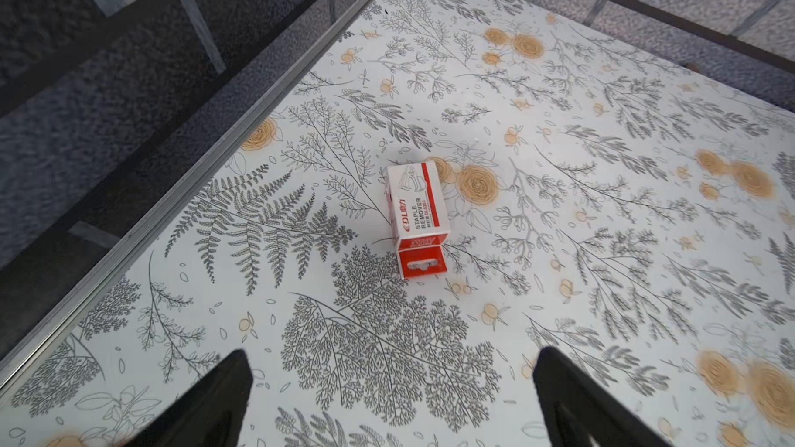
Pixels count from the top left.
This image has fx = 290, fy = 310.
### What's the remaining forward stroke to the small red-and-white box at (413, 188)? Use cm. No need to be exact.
I'd say 15 cm.

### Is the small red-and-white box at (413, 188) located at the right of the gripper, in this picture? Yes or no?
yes

